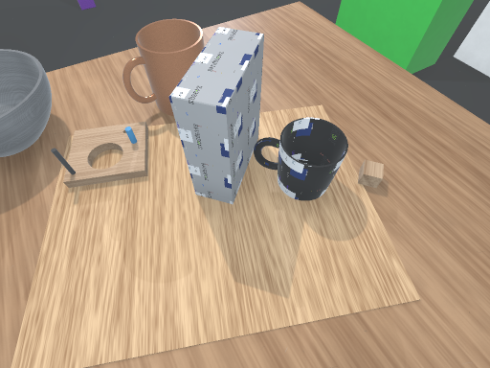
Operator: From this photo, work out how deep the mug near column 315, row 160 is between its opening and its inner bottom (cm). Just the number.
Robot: 7.0
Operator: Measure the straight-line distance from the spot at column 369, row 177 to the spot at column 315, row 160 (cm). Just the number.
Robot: 7.1
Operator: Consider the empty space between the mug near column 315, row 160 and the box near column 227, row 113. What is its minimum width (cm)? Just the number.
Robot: 0.9
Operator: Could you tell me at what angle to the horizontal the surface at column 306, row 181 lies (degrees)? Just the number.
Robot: 87
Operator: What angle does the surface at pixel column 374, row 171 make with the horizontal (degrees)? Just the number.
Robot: 1
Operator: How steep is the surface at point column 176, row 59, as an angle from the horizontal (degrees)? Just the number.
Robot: 90
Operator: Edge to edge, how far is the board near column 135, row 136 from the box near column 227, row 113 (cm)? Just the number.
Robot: 7.3
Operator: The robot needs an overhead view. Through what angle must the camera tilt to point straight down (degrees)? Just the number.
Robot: 34
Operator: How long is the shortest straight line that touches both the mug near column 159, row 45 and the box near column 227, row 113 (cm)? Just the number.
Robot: 6.3
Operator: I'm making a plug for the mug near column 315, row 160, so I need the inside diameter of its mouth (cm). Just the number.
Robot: 7.0
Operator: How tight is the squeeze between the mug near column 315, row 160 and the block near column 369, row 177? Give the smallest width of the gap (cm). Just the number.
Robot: 3.7
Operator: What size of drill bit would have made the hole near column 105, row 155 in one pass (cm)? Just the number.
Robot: 4.6
